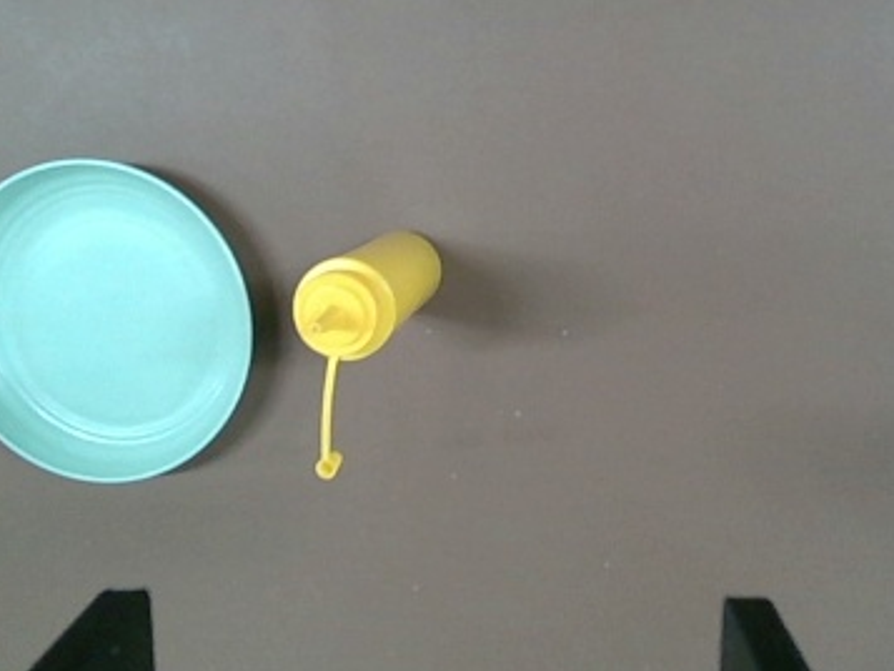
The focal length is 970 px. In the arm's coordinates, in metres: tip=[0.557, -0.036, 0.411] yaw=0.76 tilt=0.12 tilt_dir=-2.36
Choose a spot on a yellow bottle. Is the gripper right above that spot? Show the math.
Yellow bottle: at (361, 296)
Spot straight below the gripper: (565, 283)
Offset right in the image ≈ -0.083 m
Offset up in the image ≈ 0.014 m
Image right, in the arm's axes = (cos(yaw), sin(yaw)) = (cos(0.76), sin(0.76)) = (0.725, 0.689)
Image up, in the arm's axes = (-sin(yaw), cos(yaw)) = (-0.689, 0.725)
Move = offset right × image right + offset up × image up = -0.083 × (0.725, 0.689) + 0.014 × (-0.689, 0.725) = (-0.070, -0.047) m
Goal = tip + move = (0.557, -0.036) + (-0.070, -0.047) = (0.487, -0.083) m
Distance to move = √((-0.070)² + (-0.047)²) = 0.084 m
Lined up (within 0.02 m)? 0.084 ≥ 0.02, so no
